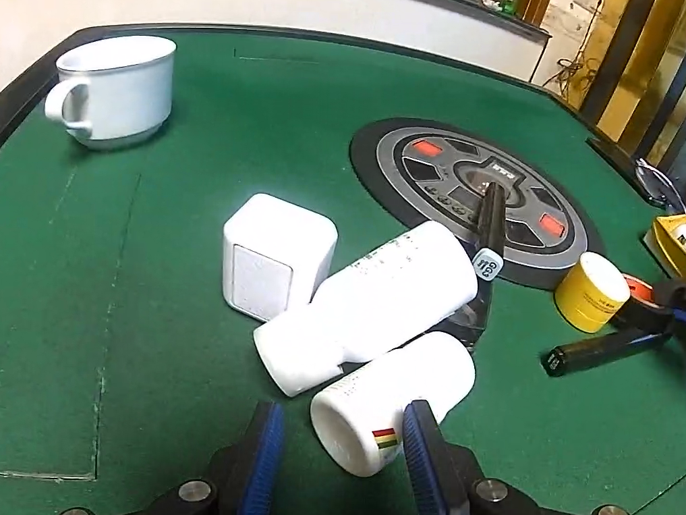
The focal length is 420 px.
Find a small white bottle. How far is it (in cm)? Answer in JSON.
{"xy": [396, 398], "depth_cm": 12.6}
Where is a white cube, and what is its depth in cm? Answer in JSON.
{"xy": [278, 263], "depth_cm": 14.7}
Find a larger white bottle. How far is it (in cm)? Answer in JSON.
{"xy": [369, 304], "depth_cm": 13.5}
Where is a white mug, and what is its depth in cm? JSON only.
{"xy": [117, 91], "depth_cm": 19.9}
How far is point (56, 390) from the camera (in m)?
0.128
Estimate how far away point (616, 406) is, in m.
0.187
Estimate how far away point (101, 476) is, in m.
0.114
